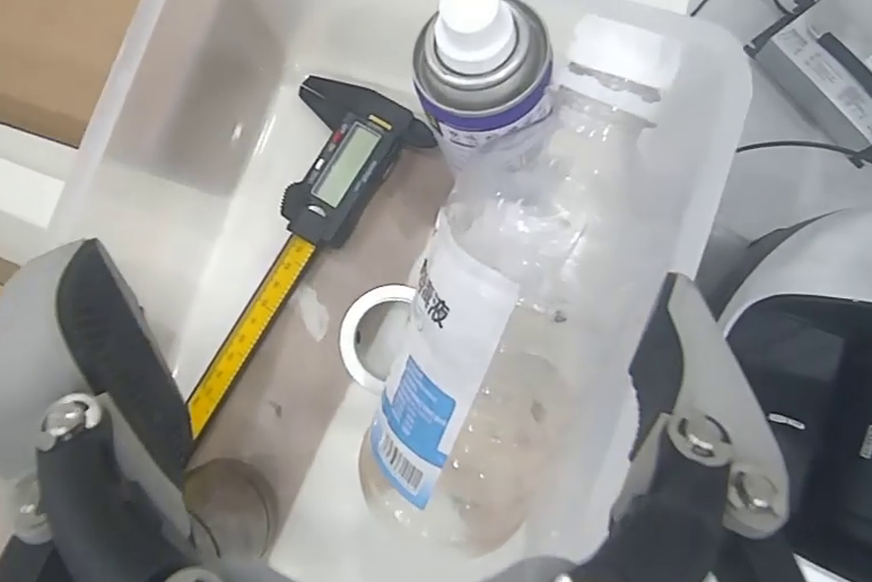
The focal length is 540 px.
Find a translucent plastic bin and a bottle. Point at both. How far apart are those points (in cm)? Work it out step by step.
Translucent plastic bin: pixel (201, 130), depth ≈ 23.5 cm
Bottle: pixel (447, 461), depth ≈ 17.0 cm
Offset across the image ≈ 15.5 cm
Depth offset = 23.5 - 17.0 = 6.5 cm
Straight-line distance = sqrt(offset across the image^2 + depth offset^2) = sqrt(15.5^2 + 6.5^2) = 16.8 cm
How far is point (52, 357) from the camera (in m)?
0.089
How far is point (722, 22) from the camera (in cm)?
98.2
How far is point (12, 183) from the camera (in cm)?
29.5
